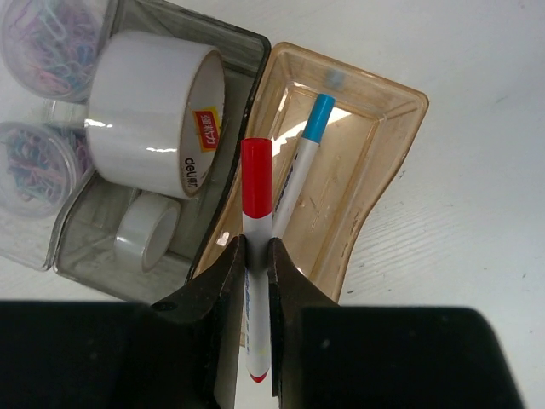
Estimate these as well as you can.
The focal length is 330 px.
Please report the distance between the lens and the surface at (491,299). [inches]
About 9.4 in from the camera.

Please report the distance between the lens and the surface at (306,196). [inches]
About 9.3 in from the camera.

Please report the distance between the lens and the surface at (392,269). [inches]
About 9.5 in from the camera.

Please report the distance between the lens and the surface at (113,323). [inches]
About 1.3 in from the camera.

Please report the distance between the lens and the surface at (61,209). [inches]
About 7.6 in from the camera.

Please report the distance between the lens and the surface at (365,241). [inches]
About 9.4 in from the camera.

